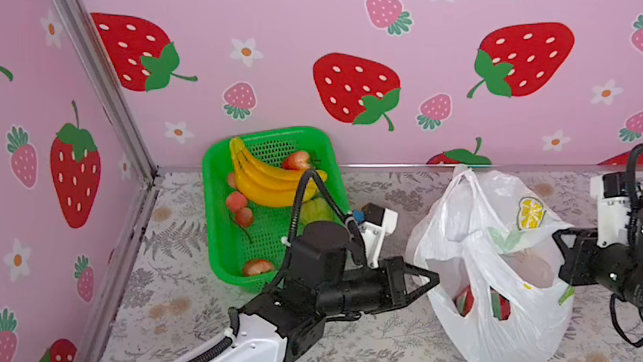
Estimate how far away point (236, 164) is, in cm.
113.9
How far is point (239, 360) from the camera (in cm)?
55.0
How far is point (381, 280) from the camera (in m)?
0.720
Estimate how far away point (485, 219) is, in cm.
82.5
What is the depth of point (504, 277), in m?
0.777
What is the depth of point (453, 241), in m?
0.805
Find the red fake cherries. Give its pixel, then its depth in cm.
(237, 202), 113.3 cm
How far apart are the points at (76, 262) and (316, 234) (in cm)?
59.6
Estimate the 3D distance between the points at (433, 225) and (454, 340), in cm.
17.7
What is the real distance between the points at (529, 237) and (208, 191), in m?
0.630
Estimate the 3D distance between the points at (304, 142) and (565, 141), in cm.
57.8
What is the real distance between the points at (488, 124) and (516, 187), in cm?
38.3
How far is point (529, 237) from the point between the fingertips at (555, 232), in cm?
3.7
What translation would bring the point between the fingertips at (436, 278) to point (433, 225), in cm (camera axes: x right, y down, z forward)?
-0.5, -7.6, -0.6
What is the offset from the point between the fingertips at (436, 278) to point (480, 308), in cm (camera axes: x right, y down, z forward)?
6.8, 4.8, 3.2
